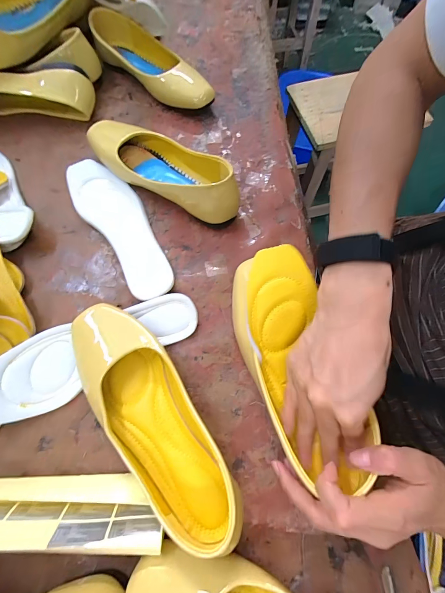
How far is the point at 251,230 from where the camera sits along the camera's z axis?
1.179 feet

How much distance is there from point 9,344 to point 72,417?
0.101 meters

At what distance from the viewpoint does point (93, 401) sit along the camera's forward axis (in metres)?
0.260

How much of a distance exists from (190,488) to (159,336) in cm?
14.8

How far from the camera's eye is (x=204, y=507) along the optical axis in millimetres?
236

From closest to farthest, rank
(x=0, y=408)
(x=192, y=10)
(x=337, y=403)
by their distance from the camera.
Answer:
1. (x=337, y=403)
2. (x=0, y=408)
3. (x=192, y=10)

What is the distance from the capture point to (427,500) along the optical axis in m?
0.199

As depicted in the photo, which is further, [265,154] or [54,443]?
[265,154]

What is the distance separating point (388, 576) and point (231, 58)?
0.727 metres

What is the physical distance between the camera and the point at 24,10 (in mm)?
409

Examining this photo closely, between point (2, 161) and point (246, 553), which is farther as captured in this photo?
point (2, 161)

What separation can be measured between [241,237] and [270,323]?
0.452 feet

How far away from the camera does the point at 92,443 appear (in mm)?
272

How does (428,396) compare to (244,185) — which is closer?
(428,396)

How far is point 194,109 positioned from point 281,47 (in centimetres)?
119.2

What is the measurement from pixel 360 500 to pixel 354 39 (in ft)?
7.457

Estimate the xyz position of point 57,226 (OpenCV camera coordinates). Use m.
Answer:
(-0.223, -0.095, 0.365)

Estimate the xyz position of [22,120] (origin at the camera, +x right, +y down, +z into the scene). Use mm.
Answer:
(-323, -284, 437)

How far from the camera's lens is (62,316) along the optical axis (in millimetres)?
318

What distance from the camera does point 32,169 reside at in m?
0.408

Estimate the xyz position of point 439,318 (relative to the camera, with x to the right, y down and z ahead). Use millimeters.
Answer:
(228, 23, 285)

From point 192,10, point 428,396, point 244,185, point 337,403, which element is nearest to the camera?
point 337,403

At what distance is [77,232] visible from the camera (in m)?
0.360
